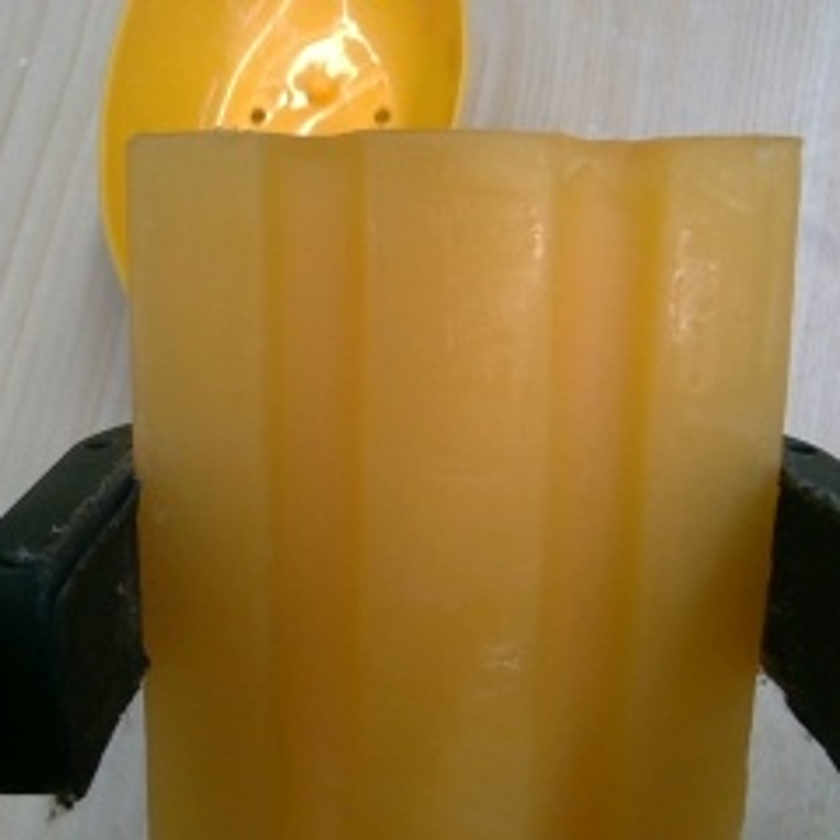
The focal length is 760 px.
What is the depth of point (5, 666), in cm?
6.6
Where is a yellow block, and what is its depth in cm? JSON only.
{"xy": [460, 320], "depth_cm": 6.9}
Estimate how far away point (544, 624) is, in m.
0.075
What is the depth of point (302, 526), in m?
0.076
